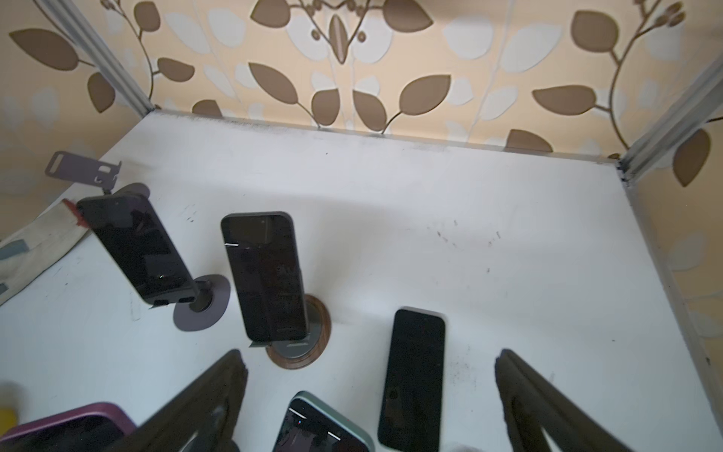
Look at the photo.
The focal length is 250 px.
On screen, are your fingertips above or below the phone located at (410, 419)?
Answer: Above.
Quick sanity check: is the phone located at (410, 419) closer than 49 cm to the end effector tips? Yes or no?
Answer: Yes.
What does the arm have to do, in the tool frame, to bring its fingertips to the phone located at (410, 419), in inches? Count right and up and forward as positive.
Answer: [1.9, -9.4, 4.0]
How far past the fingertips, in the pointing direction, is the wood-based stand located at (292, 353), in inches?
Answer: 6.4
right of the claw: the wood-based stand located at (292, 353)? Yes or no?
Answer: No.
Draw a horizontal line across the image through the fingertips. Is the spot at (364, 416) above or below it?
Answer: Below.
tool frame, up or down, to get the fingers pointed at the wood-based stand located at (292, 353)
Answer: down
